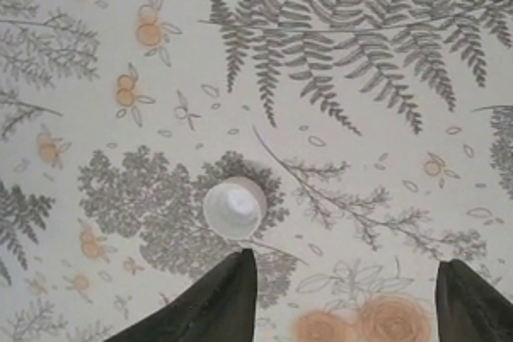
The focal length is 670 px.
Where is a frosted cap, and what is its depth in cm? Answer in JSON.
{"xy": [234, 206], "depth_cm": 34.2}
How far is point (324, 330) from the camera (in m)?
0.370
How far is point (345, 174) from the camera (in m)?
0.337
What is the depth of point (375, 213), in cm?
34.1
